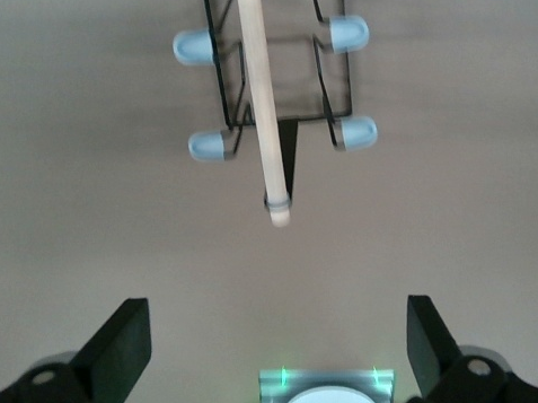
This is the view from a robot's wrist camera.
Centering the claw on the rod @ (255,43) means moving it 21 mm left and 110 mm up.
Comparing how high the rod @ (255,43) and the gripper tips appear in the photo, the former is higher.
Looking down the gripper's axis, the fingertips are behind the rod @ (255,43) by 103 mm.
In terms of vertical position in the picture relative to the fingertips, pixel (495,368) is further down.
